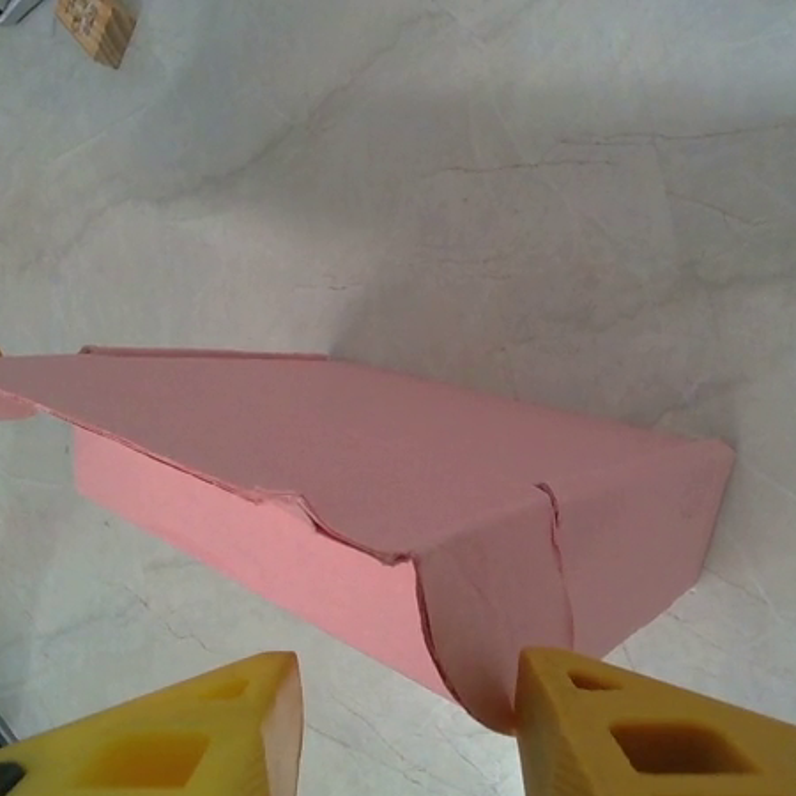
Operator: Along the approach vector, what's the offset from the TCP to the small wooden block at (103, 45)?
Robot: 35.2 centimetres
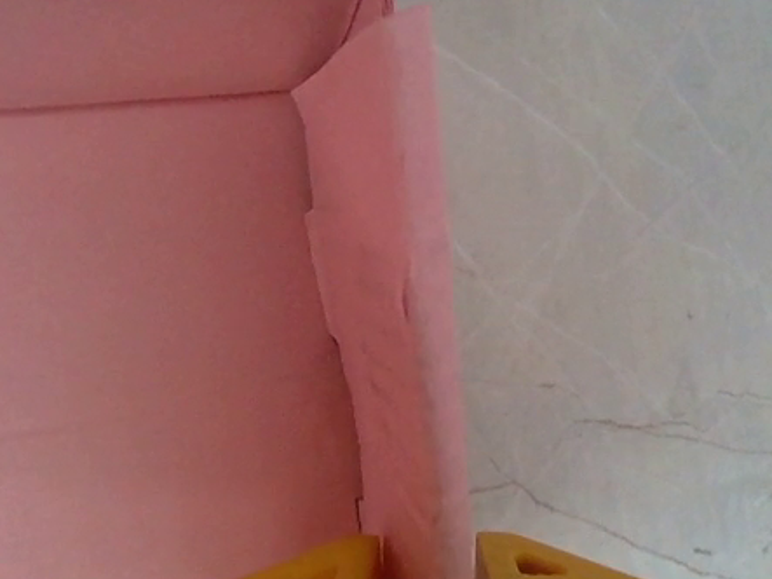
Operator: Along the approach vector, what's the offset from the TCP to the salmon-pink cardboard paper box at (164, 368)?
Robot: 1.6 centimetres
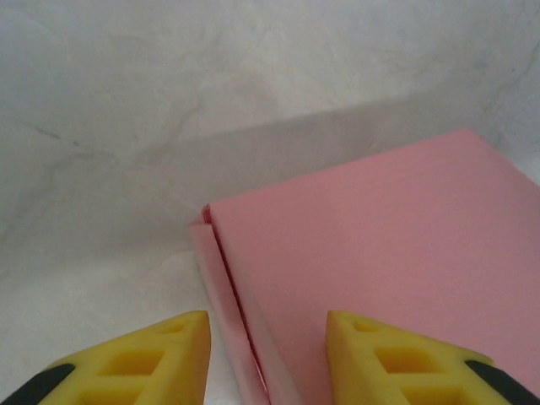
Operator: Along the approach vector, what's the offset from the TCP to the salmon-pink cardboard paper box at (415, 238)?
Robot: 3.9 centimetres
